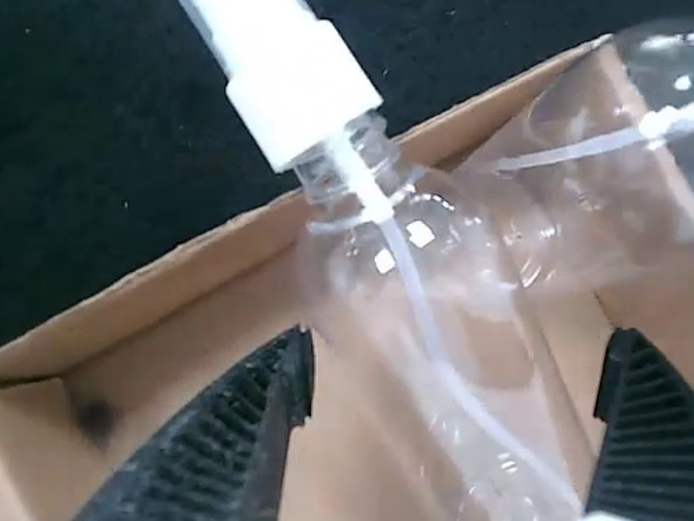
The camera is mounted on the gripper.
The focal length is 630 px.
<question>In this image, is the spot at pixel (346, 489) over 0.4 m away from the camera? Write 1 for yes and 0 for no.</question>
<answer>0</answer>
<question>Using depth, how far is the spot at pixel (89, 412) from the spot at pixel (228, 441)? (Unit: metres) No need to be exact. Answer in a sentence.</question>
<answer>The distance from the spot at pixel (89, 412) to the spot at pixel (228, 441) is 0.08 m.</answer>
<question>The spot at pixel (109, 297) is how far from the spot at pixel (346, 489)? (Unit: metres) No need to be exact. Answer in a sentence.</question>
<answer>The direct distance between the spot at pixel (346, 489) and the spot at pixel (109, 297) works out to 0.09 m.</answer>
<question>Range to the spot at pixel (75, 355)? (Unit: metres) No need to be exact. Answer in a sentence.</question>
<answer>Relative to the camera, the spot at pixel (75, 355) sits at a depth of 0.15 m.</answer>
<question>Given the spot at pixel (109, 297) and the spot at pixel (89, 412), return the one farther from the camera. Answer in a sentence.</question>
<answer>Ranking the spot at pixel (109, 297) and the spot at pixel (89, 412) by depth, the farther comes out as the spot at pixel (89, 412).</answer>
<question>How far back from the lens is the spot at pixel (228, 441)? (Unit: metres) No need to be exact. Answer in a sentence.</question>
<answer>In this image, the depth of the spot at pixel (228, 441) is roughly 0.10 m.</answer>
<question>Measured from the camera, is the spot at pixel (78, 364) farther than the spot at pixel (484, 86)? Write 1 for yes and 0 for no.</question>
<answer>0</answer>
